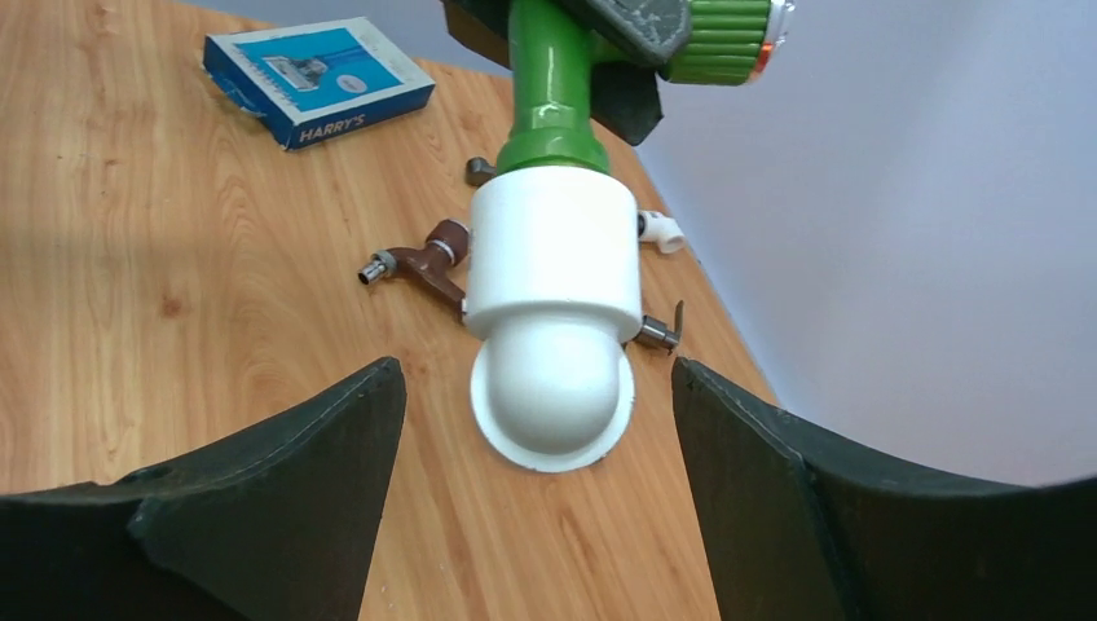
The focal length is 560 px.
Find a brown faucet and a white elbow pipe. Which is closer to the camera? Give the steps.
Brown faucet: pixel (424, 264), depth ≈ 47.1 cm
White elbow pipe: pixel (554, 313), depth ≈ 10.5 cm
Depths: 10.5 < 47.1
Closer: white elbow pipe
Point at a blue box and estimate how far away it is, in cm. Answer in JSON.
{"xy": [321, 78], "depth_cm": 52.5}
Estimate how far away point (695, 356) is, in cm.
62.7
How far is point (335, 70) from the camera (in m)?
0.541
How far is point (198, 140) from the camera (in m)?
0.452
